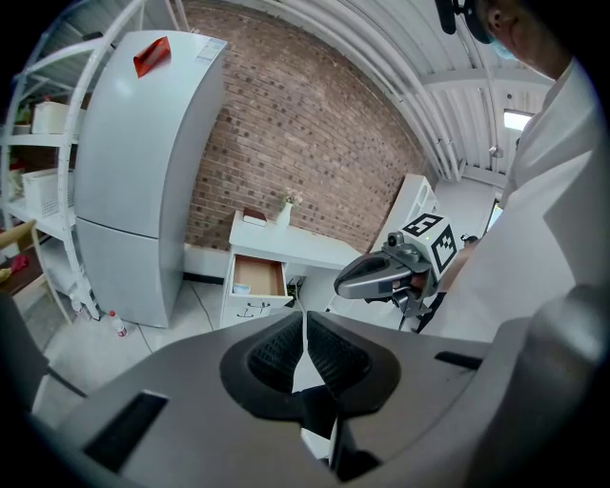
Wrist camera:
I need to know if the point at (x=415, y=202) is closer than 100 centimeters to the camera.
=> nope
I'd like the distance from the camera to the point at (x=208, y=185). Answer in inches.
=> 39.9 inches
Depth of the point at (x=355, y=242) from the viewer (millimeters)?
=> 2036 millimeters
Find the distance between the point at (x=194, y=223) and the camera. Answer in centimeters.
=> 109.2 centimeters
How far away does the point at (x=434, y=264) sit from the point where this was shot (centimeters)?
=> 15.8 centimeters
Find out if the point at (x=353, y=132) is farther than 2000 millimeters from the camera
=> nope
